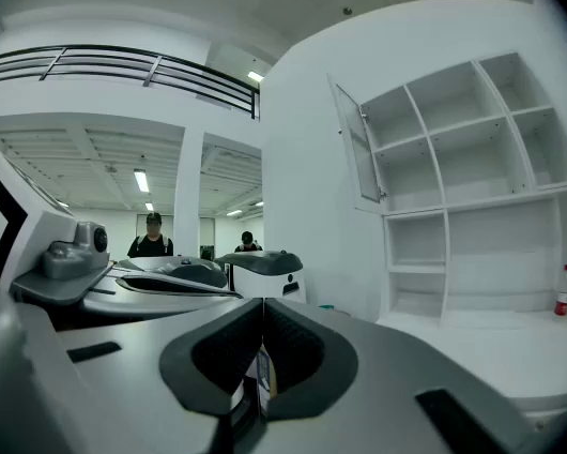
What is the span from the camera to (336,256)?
115.8cm

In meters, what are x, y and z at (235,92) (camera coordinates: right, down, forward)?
(-0.718, -2.140, 2.044)

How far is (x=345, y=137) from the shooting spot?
0.545 m

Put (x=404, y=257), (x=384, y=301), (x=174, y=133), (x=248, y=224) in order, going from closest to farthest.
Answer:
(x=384, y=301)
(x=404, y=257)
(x=174, y=133)
(x=248, y=224)

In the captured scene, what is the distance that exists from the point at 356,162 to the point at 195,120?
1774 millimetres

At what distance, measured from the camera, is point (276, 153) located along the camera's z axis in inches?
68.34

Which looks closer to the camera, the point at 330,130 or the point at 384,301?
the point at 384,301

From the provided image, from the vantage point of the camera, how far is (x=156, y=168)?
96.80 inches

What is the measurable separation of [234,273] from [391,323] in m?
0.925

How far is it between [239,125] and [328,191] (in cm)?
147.8

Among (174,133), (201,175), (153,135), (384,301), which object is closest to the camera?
(384,301)

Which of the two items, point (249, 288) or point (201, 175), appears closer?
point (249, 288)

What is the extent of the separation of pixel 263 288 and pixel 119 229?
5.992 metres

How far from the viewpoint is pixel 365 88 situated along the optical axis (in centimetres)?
92.3

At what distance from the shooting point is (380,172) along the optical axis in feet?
2.467

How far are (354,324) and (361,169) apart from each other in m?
0.637

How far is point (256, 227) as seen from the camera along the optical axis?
5177 millimetres

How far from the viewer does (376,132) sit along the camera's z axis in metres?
0.871

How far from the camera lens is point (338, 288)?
1.125 meters

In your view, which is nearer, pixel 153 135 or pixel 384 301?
pixel 384 301

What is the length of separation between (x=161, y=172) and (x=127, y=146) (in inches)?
38.60

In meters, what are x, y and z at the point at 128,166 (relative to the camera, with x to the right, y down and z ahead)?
(-2.912, -1.145, 2.174)

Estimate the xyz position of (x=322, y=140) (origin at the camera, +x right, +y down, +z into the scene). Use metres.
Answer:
(0.337, -0.718, 1.250)
